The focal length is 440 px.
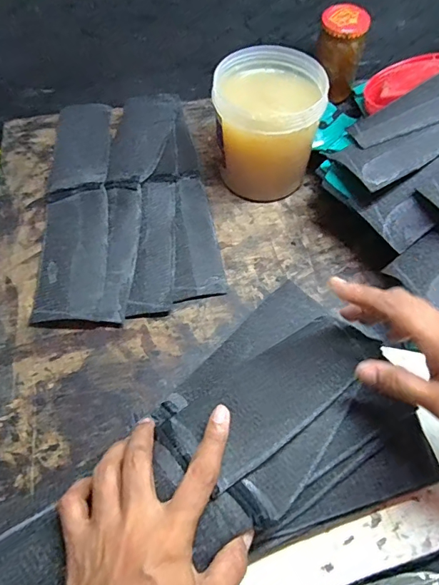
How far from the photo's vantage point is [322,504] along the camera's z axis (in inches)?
12.92

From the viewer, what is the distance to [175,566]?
25.9cm

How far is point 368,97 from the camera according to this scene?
0.54 m

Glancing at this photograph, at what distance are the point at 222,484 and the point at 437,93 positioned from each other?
442mm

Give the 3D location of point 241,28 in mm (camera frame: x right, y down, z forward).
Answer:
(31, -366, 600)

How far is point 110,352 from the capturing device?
43.9cm

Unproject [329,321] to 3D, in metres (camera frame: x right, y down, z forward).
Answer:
(0.099, 0.026, 0.397)

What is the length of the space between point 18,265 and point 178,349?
0.21 metres

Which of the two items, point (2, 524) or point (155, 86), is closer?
point (2, 524)

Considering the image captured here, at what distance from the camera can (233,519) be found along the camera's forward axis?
0.29m

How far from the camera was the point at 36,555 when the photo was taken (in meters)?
0.30

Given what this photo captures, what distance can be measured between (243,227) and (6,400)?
0.30 m

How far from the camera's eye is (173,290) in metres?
0.47

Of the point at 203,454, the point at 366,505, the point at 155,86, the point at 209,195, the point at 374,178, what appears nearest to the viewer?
the point at 203,454

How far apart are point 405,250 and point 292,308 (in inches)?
4.87

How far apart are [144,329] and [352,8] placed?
482 millimetres

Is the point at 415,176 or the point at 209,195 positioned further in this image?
the point at 209,195

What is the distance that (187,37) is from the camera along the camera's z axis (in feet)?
2.00

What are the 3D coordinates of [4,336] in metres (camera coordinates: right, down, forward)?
(-0.215, 0.044, 0.448)

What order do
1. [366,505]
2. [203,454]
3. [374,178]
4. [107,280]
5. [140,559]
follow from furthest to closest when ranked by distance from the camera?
[107,280], [374,178], [366,505], [203,454], [140,559]

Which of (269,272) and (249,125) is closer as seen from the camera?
(249,125)

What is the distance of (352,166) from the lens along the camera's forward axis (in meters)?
0.43

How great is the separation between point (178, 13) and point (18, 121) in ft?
0.87
